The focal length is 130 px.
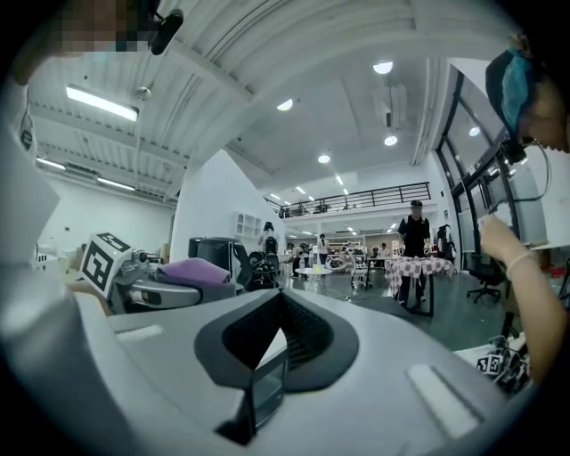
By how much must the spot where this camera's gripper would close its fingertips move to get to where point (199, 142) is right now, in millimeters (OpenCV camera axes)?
(-1399, -1414, 1750)

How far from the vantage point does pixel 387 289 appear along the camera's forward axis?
98.43 inches

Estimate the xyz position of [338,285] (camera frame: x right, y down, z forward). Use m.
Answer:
(1.480, 1.652, 3.240)

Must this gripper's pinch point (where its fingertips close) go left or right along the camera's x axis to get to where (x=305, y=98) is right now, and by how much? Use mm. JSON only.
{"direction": "right", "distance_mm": 770}

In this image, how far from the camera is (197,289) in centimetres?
17.2

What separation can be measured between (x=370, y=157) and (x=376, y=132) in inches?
50.90

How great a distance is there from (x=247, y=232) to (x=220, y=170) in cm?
185.3

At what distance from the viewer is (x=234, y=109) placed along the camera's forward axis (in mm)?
1265

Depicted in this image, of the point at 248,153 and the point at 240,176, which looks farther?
the point at 248,153

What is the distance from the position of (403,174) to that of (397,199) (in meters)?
1.310

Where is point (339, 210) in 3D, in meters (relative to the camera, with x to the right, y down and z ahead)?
(2.636, -0.578, 5.978)

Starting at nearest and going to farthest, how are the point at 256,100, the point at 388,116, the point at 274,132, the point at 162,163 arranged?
the point at 256,100 → the point at 162,163 → the point at 388,116 → the point at 274,132

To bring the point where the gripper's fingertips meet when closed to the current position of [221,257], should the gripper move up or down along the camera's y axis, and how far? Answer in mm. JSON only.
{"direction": "down", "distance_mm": 472}

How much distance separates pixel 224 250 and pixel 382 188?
646.4cm

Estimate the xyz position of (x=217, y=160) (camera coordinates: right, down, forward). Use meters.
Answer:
(-1.714, -1.643, 3.180)

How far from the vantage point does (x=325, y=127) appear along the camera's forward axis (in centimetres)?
466.6

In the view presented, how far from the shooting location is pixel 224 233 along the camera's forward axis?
3.228m

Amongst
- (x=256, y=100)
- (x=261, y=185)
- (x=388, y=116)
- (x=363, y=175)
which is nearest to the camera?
(x=256, y=100)

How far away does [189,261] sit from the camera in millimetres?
196

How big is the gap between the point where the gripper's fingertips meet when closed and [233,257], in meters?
2.165

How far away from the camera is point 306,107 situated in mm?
3845

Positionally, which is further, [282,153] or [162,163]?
[282,153]

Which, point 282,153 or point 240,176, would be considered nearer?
point 240,176

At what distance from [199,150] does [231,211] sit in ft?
5.963

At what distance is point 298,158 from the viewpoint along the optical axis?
21.603 ft

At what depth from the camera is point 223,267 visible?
1909 millimetres

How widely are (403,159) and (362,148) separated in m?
1.950
